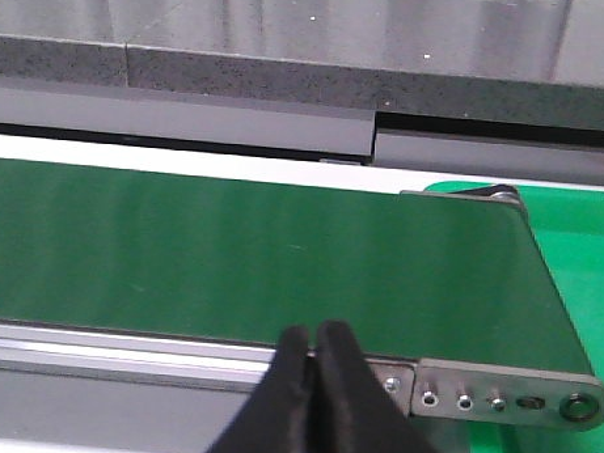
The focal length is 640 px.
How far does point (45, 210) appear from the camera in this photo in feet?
1.190

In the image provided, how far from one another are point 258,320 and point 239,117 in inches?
12.94

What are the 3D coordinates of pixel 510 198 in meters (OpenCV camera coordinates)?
(0.131, -0.018, 0.403)

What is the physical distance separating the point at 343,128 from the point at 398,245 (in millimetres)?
254

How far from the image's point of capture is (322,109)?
0.574 meters

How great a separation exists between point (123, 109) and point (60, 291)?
31.8 cm

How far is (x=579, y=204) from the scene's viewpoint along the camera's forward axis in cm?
49.6

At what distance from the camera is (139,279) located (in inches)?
12.25

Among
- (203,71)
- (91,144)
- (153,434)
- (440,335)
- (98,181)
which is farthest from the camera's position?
(91,144)

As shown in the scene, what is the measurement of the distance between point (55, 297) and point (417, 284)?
169mm

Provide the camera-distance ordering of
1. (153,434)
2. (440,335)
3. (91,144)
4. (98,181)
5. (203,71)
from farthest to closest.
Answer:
(91,144)
(203,71)
(98,181)
(153,434)
(440,335)

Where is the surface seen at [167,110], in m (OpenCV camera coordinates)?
(-0.122, -0.105, 0.583)

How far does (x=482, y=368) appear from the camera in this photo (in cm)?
26.7

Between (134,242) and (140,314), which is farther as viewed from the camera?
(134,242)

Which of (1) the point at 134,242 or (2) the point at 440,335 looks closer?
(2) the point at 440,335

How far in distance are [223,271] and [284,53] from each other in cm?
30.5

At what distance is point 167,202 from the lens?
0.378m

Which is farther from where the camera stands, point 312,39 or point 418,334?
point 312,39

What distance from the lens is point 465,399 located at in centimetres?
26.8

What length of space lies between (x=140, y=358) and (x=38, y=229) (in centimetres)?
11.0

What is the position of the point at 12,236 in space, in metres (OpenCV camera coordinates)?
(-0.149, 0.005, 0.337)

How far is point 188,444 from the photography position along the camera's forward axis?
0.316m

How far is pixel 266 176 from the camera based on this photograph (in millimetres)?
563
